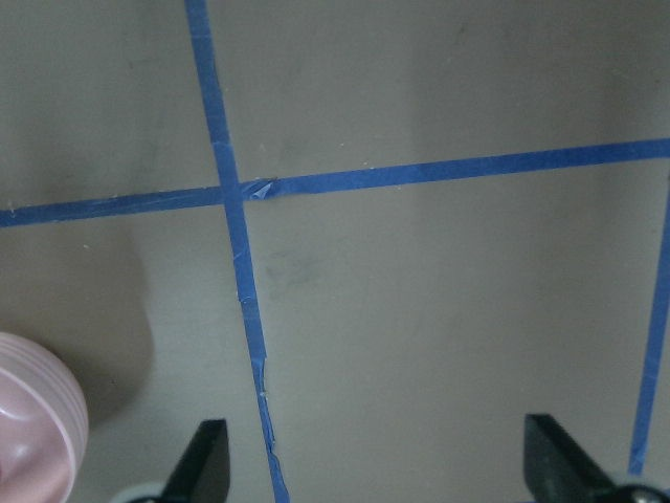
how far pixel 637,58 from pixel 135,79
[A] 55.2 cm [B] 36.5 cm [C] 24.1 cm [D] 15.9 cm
C
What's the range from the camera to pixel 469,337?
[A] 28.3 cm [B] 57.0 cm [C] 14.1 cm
A
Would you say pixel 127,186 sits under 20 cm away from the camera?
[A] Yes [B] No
B
